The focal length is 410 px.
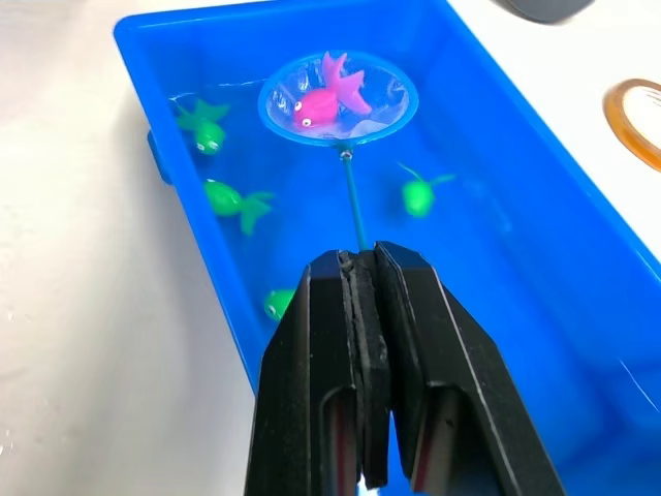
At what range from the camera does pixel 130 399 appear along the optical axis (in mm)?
193

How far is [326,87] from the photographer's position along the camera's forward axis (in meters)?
0.20

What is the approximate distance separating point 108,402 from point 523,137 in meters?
0.26

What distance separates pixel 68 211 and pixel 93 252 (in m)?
0.03

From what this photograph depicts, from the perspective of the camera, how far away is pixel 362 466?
6.3cm

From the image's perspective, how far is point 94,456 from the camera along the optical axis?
18.1 centimetres

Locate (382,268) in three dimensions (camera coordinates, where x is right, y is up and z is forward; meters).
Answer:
(0.010, -0.005, 0.079)

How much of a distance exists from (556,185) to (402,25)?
5.61 inches

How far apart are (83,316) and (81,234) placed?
0.05 m

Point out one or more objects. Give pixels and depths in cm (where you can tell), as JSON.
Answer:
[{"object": "net", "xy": [380, 102]}, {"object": "pink fish", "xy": [328, 95], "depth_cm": 19.7}]

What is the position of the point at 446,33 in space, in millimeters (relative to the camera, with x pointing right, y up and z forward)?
(73, 132, 252)

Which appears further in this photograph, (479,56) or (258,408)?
(479,56)

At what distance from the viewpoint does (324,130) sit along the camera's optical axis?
191mm

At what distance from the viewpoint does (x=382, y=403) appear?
63 millimetres

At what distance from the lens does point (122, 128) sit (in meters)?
0.25

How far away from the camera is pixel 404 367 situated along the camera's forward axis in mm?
61

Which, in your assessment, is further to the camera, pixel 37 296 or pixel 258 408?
pixel 37 296
